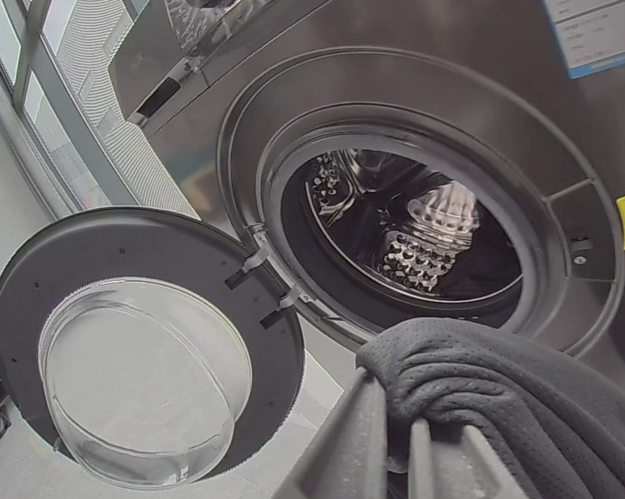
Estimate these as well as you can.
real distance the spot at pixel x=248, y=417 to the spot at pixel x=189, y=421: 10 centimeters
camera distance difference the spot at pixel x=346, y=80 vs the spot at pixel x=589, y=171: 7 centimeters
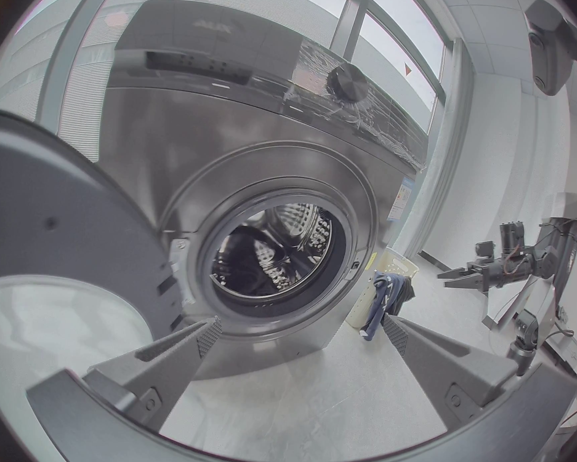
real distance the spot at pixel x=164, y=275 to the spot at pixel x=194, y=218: 8 centimeters
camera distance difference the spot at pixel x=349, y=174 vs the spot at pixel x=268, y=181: 4 centimeters
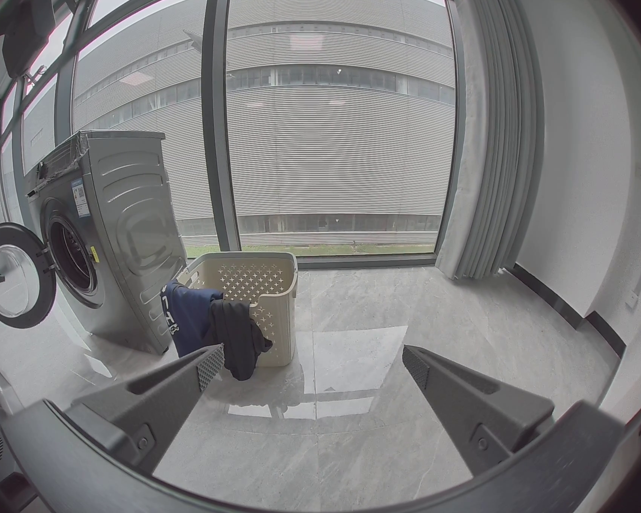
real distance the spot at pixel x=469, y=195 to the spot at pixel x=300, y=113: 104 centimeters
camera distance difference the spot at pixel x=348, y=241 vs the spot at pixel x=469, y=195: 40 centimeters
